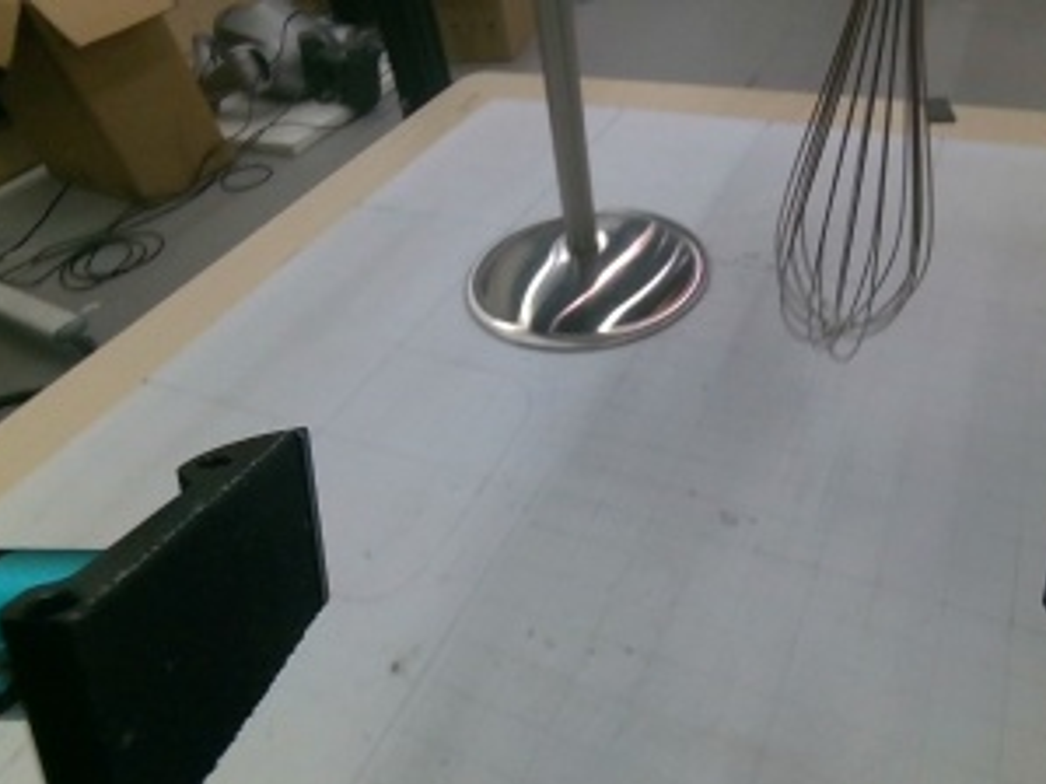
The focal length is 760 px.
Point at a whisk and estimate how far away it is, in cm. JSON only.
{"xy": [851, 236], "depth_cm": 46.7}
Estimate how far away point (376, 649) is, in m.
0.295
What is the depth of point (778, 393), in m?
0.375
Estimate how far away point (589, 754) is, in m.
0.260
